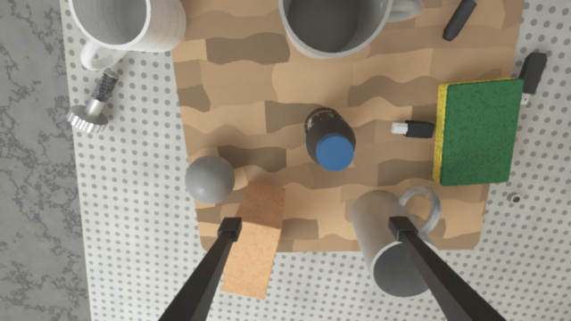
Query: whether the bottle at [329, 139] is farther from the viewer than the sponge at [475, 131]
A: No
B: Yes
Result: A
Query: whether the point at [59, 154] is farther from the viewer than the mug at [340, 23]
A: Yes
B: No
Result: A
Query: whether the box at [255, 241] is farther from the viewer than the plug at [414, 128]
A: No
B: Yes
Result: A
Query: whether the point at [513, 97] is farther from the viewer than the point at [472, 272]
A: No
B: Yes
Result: A
